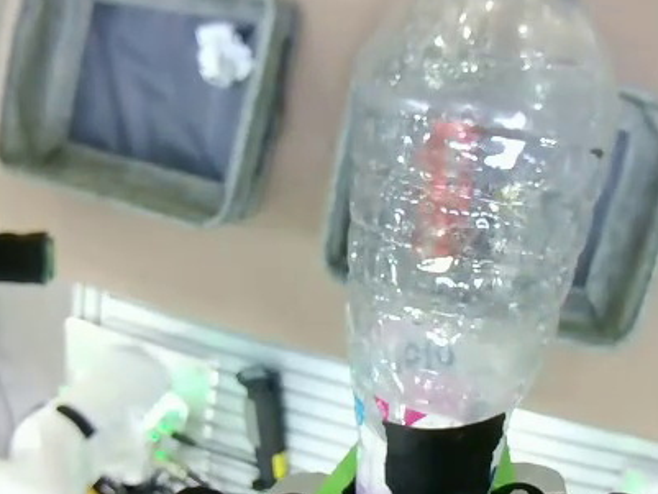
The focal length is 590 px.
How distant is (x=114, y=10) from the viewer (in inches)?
23.37

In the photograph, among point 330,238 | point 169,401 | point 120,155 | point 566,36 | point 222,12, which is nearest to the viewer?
point 566,36

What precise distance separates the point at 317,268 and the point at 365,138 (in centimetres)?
50.7

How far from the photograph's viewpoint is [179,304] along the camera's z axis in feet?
2.123

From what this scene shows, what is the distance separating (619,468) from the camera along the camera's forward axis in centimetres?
71.5

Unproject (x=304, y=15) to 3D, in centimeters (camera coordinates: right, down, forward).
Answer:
(-2.7, -22.3, 55.6)

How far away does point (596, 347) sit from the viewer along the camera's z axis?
0.474 metres

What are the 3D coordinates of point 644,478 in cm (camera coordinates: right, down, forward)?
(42.7, 31.4, 70.3)

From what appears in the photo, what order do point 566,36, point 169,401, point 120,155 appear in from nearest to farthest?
point 566,36 → point 120,155 → point 169,401

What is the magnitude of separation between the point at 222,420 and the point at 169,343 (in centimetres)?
13.0

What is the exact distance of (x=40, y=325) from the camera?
181.9cm

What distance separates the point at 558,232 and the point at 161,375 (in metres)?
0.803

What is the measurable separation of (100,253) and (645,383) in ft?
1.998

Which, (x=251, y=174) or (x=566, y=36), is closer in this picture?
(x=566, y=36)

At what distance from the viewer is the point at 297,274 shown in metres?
0.609

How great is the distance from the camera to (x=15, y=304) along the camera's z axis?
72.01 inches

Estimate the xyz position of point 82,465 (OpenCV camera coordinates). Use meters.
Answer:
(-0.286, 0.243, 0.621)

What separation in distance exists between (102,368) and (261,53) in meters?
0.514

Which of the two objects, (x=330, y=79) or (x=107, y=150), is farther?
(x=107, y=150)

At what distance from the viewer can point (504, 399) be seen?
0.310 feet

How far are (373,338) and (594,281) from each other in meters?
0.496

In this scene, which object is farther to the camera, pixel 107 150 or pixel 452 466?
pixel 107 150

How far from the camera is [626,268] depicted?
19.86 inches
